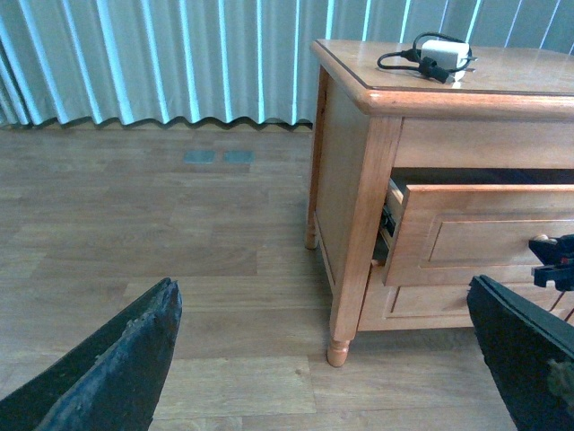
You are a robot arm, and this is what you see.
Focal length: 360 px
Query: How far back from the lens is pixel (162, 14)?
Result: 150.2 centimeters
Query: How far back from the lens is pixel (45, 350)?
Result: 69.0 centimeters
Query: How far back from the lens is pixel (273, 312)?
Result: 78.7 centimeters
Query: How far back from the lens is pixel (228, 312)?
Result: 78.2 centimeters
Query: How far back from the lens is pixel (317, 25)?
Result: 158.1 centimeters
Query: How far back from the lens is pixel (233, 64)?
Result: 166.4 centimeters
